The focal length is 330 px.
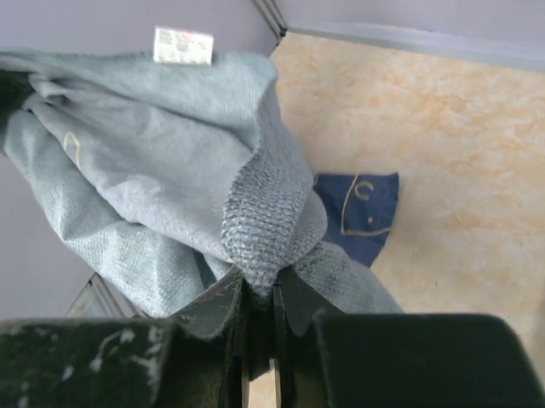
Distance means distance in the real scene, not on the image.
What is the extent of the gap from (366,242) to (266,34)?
0.629 metres

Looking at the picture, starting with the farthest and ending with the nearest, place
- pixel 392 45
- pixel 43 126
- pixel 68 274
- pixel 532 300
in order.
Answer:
pixel 68 274 → pixel 392 45 → pixel 532 300 → pixel 43 126

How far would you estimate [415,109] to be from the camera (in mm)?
556

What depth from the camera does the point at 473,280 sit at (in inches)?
16.64

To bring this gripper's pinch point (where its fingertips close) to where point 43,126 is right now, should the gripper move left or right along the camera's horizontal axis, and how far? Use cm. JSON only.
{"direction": "left", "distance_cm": 20.3}

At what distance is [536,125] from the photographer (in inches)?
17.81

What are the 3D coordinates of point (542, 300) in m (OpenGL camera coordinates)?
(0.311, -0.108, -0.381)

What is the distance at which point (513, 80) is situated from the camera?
492 millimetres

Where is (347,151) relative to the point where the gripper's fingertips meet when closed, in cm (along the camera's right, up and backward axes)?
(13.7, 11.8, -44.2)

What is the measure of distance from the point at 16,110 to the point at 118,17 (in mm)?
419

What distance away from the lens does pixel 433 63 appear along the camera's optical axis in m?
0.573

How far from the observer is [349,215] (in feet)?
1.761

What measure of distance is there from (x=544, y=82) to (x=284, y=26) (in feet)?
1.941

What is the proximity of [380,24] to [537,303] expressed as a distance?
1.794 feet

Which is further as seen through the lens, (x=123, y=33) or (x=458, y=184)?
(x=123, y=33)

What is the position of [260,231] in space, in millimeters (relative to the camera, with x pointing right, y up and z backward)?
(-4, -9, -121)

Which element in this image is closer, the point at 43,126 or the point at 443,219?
the point at 43,126

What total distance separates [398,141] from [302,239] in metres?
0.469

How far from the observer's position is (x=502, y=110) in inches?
18.98

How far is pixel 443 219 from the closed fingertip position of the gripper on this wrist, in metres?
0.402

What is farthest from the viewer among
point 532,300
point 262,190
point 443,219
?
point 443,219

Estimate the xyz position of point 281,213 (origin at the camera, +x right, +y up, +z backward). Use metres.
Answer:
(0.004, -0.003, -0.129)

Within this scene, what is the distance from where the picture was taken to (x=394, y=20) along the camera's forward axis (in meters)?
0.615

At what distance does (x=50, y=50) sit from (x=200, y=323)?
0.701 metres

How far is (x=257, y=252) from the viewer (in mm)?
116

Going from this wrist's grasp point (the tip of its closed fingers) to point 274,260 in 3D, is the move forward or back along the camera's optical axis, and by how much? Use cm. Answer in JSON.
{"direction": "back", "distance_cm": 3.4}

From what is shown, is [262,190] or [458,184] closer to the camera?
[262,190]
